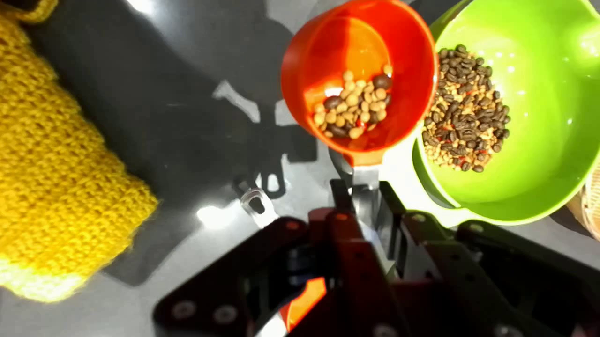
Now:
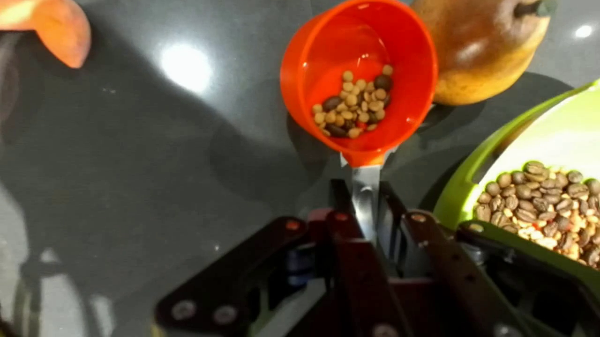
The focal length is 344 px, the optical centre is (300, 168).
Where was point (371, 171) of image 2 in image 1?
moved
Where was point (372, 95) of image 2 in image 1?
moved
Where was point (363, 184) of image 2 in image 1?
moved
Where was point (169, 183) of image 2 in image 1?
[213, 53]
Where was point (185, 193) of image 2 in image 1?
[224, 60]
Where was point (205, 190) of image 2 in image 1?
[237, 58]
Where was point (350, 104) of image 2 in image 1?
moved
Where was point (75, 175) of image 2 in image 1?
[147, 45]
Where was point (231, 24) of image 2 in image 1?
out of view
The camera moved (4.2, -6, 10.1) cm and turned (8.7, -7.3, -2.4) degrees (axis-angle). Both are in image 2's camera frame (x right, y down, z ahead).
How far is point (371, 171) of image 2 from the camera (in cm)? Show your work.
Match in image 1: it moved, so can't triangulate
Depth ≈ 15.6 cm
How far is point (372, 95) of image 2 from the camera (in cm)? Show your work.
Match in image 1: it moved, so can't triangulate
Depth ≈ 17.2 cm
